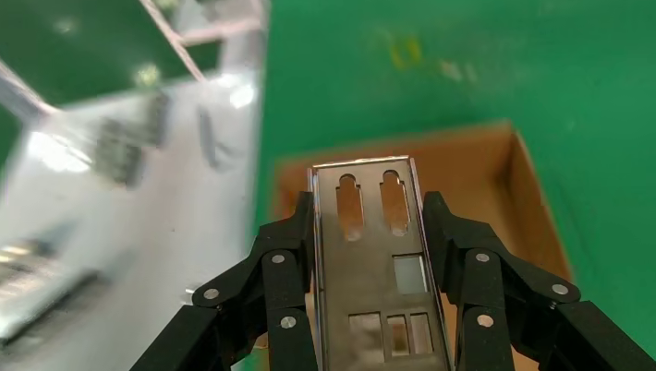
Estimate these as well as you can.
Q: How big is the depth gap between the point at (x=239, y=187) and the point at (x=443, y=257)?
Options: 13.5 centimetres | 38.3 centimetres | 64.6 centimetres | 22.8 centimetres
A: 38.3 centimetres
